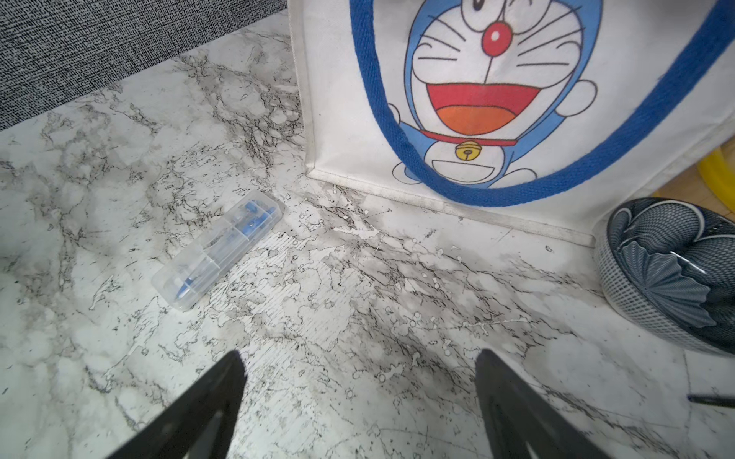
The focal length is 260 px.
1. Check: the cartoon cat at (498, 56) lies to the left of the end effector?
No
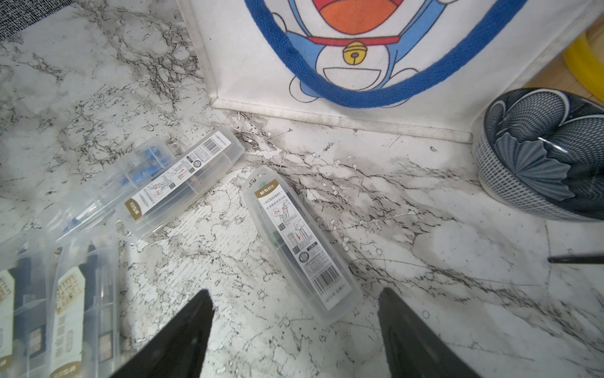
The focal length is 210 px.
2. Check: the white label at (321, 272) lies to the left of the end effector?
No
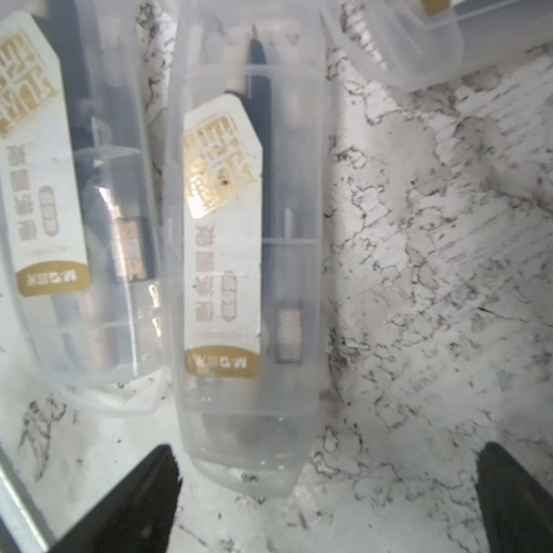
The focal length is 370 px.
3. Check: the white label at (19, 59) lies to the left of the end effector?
Yes
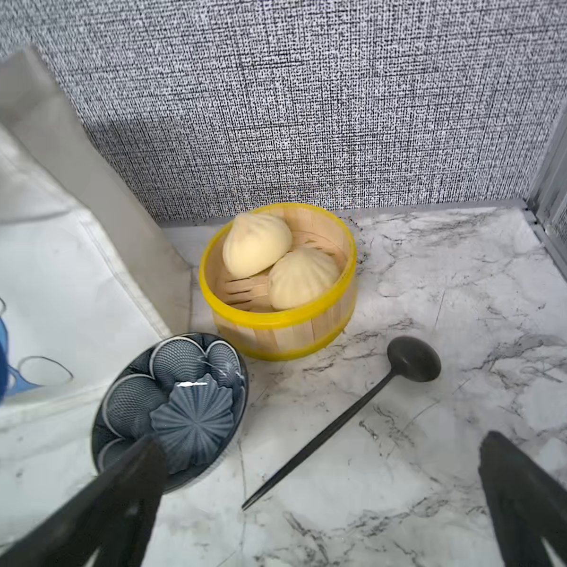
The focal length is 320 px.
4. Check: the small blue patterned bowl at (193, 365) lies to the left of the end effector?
Yes
